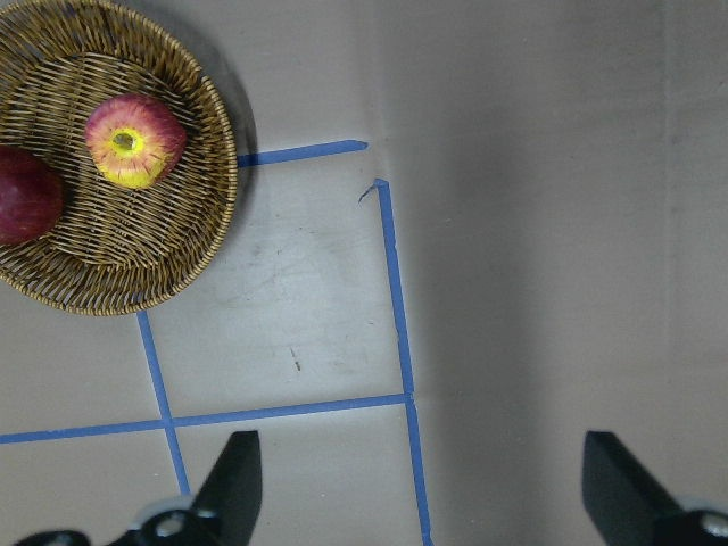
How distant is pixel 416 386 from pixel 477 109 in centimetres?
25.0

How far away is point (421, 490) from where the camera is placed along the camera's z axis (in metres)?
0.51

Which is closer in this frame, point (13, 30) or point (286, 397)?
point (13, 30)

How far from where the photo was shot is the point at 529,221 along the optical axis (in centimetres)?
45.1

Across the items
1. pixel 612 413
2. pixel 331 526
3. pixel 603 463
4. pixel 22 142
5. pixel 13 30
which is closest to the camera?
pixel 603 463

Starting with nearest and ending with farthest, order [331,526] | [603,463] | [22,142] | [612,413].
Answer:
[603,463] → [22,142] → [612,413] → [331,526]

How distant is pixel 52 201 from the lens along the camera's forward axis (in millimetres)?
419

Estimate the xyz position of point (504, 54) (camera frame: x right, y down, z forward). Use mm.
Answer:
(109, -175, 422)

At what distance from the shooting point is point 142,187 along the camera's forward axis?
40.3 cm

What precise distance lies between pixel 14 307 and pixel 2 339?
35mm

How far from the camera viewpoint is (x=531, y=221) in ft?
1.48

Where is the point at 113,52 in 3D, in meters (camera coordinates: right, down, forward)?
(-0.206, -0.176, 0.422)

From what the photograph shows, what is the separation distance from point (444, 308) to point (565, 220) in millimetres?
129

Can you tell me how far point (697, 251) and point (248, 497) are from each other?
45.4cm

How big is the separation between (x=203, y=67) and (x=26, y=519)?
484 millimetres

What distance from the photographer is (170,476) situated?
20.37 inches

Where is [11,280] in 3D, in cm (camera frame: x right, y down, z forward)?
(-29.9, 0.7, 43.8)

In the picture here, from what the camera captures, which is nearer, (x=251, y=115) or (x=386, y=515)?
(x=251, y=115)

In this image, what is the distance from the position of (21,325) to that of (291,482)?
0.965 ft

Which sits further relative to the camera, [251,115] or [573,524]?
[573,524]

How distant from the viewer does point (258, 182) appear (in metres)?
0.45

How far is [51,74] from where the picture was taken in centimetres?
42.6

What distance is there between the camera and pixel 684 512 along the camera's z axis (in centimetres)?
10.9
